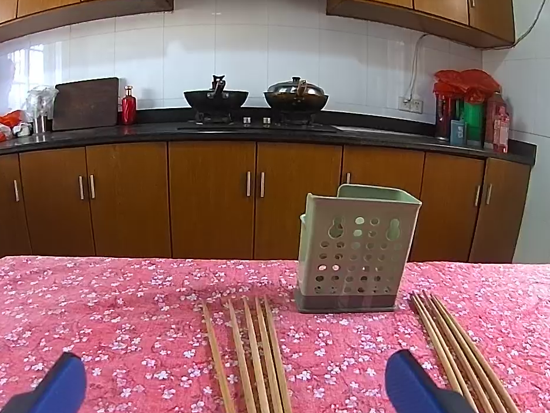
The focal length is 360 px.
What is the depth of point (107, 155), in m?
1.48
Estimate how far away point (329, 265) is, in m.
0.40
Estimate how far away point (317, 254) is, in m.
0.39
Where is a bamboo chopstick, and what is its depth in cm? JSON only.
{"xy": [274, 338], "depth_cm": 36.7}
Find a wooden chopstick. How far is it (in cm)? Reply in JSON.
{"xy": [215, 351], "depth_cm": 34.8}
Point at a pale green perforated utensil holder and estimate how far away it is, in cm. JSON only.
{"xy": [356, 239], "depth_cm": 38.5}
